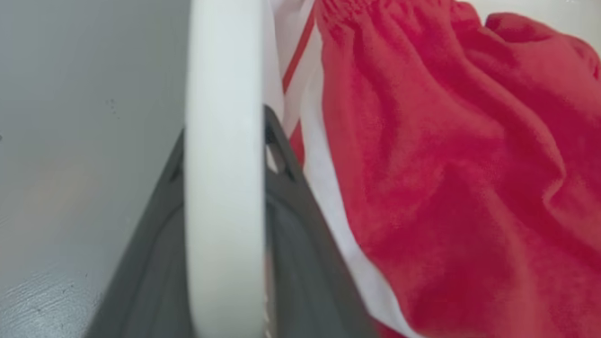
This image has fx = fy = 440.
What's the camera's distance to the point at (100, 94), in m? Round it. It's roughly 0.33 m from the lens.
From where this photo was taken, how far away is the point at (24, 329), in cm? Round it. Depth: 33 cm.
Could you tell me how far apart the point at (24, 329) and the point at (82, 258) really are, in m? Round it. Estimated: 0.07 m.
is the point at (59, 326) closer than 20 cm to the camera Nope.
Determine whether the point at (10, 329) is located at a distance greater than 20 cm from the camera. Yep.
